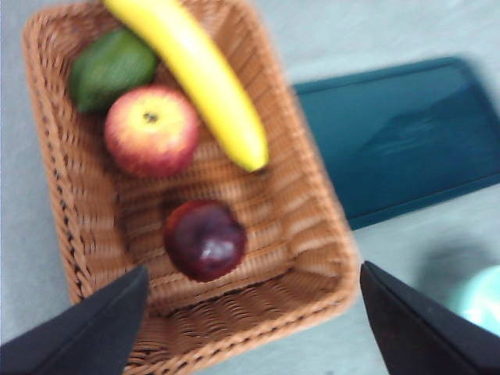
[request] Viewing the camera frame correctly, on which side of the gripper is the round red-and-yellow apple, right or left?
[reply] Left
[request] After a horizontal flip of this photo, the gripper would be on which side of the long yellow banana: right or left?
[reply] Left
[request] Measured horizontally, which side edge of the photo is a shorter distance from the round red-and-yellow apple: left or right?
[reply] Left
